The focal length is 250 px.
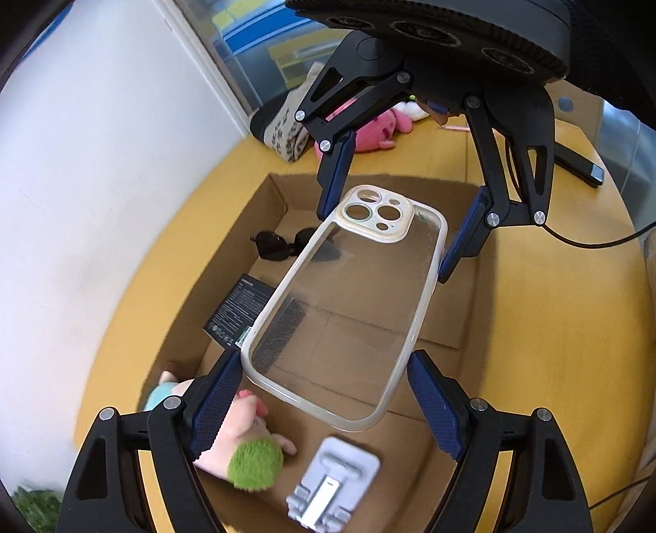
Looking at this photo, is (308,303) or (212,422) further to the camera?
(308,303)

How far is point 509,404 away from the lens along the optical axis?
0.19 meters

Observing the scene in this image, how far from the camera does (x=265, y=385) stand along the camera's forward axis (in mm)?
109

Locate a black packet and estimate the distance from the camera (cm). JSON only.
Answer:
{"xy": [242, 312], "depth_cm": 30.3}

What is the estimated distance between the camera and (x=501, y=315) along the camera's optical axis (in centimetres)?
23.6

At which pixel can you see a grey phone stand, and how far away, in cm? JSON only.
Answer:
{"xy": [328, 484], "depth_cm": 18.2}

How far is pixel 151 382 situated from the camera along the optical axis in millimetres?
268

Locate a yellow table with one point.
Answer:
(554, 328)

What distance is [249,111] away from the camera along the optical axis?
0.85 meters

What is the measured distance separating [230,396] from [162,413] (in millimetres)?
37

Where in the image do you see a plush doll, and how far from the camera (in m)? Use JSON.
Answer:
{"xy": [242, 443], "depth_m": 0.176}

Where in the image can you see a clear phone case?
(349, 304)

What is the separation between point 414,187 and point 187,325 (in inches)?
14.86

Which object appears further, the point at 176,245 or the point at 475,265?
the point at 176,245

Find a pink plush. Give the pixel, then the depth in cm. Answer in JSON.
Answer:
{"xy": [377, 131], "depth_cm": 43.5}

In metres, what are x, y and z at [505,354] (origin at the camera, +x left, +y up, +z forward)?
(-0.197, -0.079, 0.214)

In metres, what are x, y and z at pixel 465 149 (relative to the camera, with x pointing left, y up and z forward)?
(-0.282, 0.265, 0.393)

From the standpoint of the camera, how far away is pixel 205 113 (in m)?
0.71

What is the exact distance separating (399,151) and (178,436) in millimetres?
537

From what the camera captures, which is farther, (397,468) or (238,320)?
(238,320)

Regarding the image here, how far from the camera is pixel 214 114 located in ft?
2.46

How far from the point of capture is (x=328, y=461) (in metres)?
0.20

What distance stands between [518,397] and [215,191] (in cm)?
80.0
